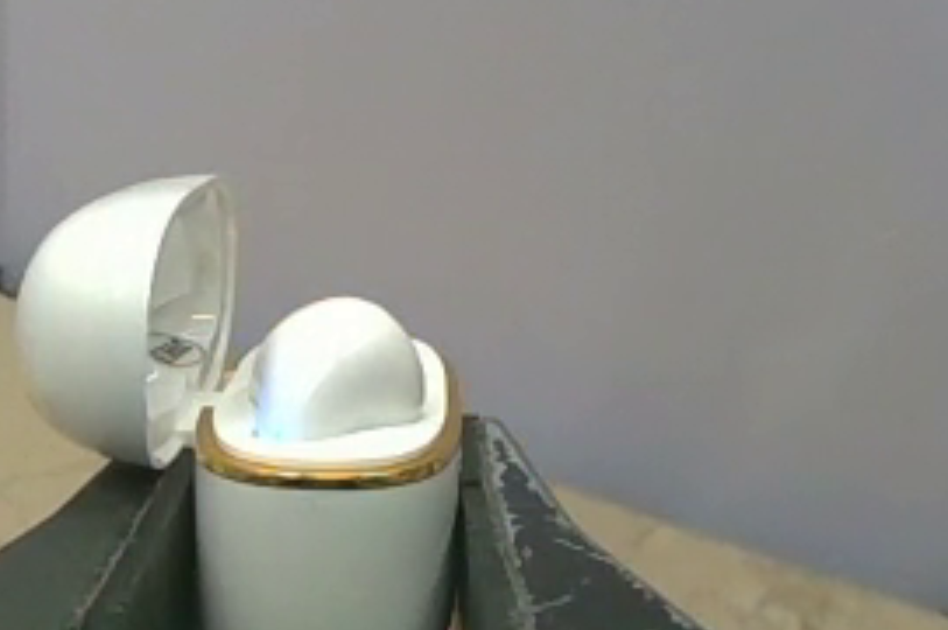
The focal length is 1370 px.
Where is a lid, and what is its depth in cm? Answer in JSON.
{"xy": [127, 288], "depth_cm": 11.0}
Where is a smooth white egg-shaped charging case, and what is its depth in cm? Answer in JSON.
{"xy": [323, 439], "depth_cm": 11.1}
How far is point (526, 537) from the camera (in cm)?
10.7
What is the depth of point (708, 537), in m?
0.718
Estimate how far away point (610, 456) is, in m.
0.786
